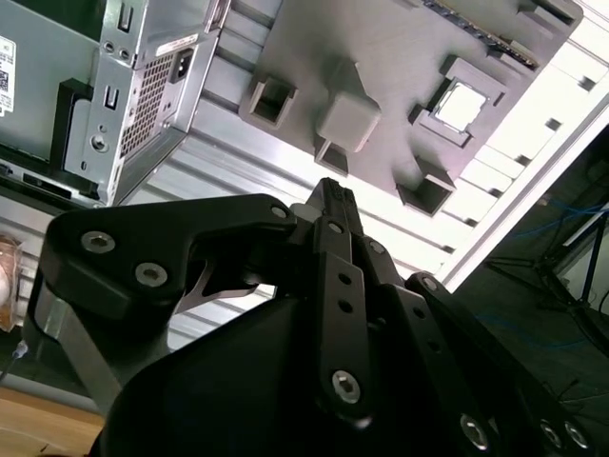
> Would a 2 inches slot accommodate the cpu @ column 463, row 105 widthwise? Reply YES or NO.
YES
